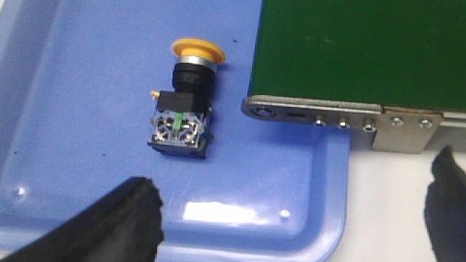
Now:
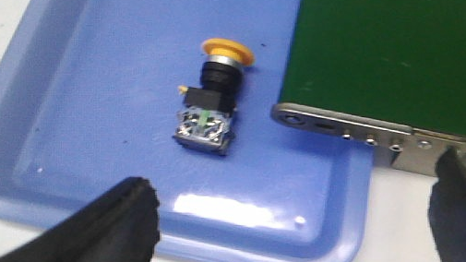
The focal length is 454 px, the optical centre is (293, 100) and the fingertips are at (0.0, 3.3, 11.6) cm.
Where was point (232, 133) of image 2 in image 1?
[209, 133]
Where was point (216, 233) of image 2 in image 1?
[201, 237]
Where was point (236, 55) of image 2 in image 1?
[207, 54]
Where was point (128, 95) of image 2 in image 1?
[104, 106]
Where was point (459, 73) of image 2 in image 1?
[425, 46]
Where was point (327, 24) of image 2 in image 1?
[291, 11]
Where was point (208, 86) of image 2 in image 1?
[180, 88]
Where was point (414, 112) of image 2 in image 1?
[383, 89]
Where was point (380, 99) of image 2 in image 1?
[348, 81]
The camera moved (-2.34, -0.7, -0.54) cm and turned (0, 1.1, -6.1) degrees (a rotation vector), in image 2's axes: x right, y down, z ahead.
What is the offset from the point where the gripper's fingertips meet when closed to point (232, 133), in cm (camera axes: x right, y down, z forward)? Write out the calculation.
In image 1: (209, 133)
Lens distortion: small
Corrected for the turn = (209, 133) rotated by (0, -1.1, 6.1) degrees = (197, 124)
Parallax in x = 197 - 232 = -35 px
Pixels from centre = 197 - 293 = -96 px
Depth = (focal length * move right - pixels from centre * move ahead) / parallax = (454 * (-2.34) - (-96) * (-0.54)) / (-35) = (-1062.36 - 51.84) / (-35) = -1114.2 / (-35) = 31.8 cm
Right of the camera = (x - centre x) * depth / focal length = (232 - 293) * 31.8 / 454 = -4.3 cm
Down from the camera = (y - centre y) * depth / focal length = (133 - 100) * 31.8 / 454 = 2.3 cm
Offset = (right, down, depth) - fingertips = (-4.3, 2.3, 31.8) - (0.0, 3.3, 11.6) = (-4.3, -1.0, 20.2) cm
If I closed now, would that point be between the fingertips? no
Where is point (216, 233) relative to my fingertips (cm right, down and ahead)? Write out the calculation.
In image 1: (201, 237)
Lens distortion: small
Corrected for the turn = (201, 237) rotated by (0, -1.1, 6.1) degrees = (178, 227)
Parallax in x = 178 - 216 = -38 px
Pixels from centre = 178 - 293 = -115 px
Depth = (focal length * move right - pixels from centre * move ahead) / parallax = (454 * (-2.34) - (-115) * (-0.54)) / (-38) = (-1062.36 - 62.1) / (-38) = -1124.46 / (-38) = 29.6 cm
Right of the camera = (x - centre x) * depth / focal length = (216 - 293) * 29.6 / 454 = -5.0 cm
Down from the camera = (y - centre y) * depth / focal length = (233 - 100) * 29.6 / 454 = 8.7 cm
Offset = (right, down, depth) - fingertips = (-5.0, 8.7, 29.6) - (0.0, 3.3, 11.6) = (-5.0, 5.4, 18.0) cm
If I closed now, would that point be between the fingertips? no
